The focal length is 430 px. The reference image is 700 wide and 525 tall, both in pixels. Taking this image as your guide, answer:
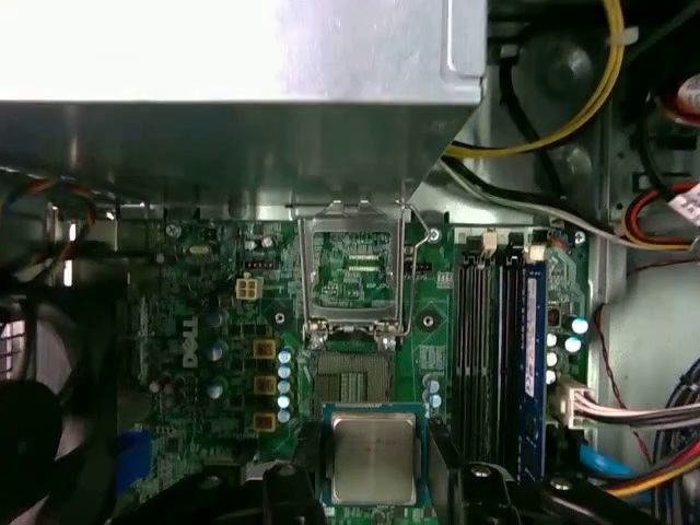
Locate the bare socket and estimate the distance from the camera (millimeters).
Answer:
(350, 381), 219 millimeters

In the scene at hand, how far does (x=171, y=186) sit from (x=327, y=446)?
0.386 feet

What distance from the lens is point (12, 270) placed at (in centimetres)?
15.5

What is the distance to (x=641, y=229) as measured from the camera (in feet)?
0.650

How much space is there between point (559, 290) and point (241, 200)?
165 millimetres

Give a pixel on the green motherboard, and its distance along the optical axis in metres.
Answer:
(197, 329), 0.223 metres

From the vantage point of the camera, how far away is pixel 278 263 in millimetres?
221

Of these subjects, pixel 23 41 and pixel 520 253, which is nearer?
pixel 23 41

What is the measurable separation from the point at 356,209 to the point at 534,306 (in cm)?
9.3

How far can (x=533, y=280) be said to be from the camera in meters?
0.197

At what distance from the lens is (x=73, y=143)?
0.359ft

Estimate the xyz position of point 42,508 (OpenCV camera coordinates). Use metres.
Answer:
(-0.107, 0.083, 0.148)

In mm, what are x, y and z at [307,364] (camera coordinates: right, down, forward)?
(-22, 49, 221)

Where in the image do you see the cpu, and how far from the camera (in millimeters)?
(374, 454), 152 millimeters

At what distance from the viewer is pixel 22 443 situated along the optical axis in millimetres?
126

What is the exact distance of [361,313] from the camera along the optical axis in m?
0.216

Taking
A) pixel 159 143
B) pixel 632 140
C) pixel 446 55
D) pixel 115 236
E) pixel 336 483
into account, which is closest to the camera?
pixel 446 55

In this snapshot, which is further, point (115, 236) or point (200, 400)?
point (200, 400)

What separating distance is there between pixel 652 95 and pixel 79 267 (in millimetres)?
267

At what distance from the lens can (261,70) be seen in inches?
3.07
